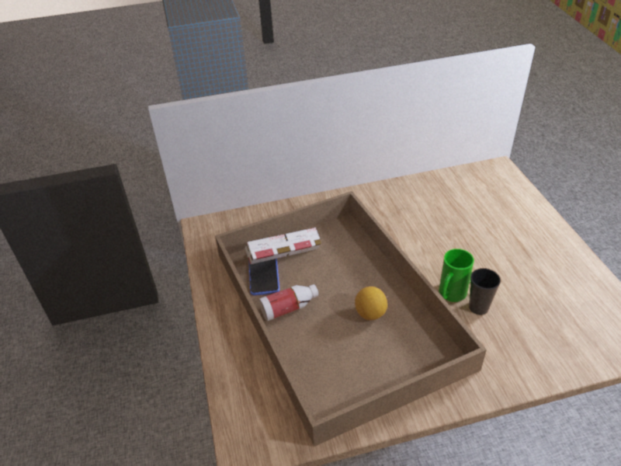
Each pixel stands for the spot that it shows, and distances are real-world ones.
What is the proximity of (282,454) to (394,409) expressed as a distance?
24.7 cm

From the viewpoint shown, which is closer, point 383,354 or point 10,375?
point 383,354

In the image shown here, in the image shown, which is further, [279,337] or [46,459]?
[46,459]

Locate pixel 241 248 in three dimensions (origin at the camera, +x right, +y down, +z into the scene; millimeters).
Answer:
(-184, 43, 1570)

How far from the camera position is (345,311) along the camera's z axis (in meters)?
1.400

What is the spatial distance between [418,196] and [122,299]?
134.5cm

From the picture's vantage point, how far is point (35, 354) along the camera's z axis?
2304 mm

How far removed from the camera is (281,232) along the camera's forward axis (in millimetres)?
1596

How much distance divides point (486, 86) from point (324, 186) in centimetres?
54.1

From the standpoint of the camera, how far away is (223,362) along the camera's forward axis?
1310 mm

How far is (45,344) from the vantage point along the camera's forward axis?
7.673 ft

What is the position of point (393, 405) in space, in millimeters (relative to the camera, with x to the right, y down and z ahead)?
(168, 350, 1189)

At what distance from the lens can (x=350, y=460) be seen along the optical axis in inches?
76.09

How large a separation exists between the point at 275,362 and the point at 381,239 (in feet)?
1.484

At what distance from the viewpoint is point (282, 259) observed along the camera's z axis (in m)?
1.541

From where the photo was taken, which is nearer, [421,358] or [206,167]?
[421,358]

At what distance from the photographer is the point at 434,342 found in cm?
132.5

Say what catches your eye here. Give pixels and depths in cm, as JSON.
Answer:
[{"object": "phone", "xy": [264, 277], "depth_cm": 148.2}, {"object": "mug", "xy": [456, 277], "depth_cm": 135.6}, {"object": "box", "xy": [282, 245], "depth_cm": 149.7}, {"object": "bottle", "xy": [286, 300], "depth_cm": 136.8}]
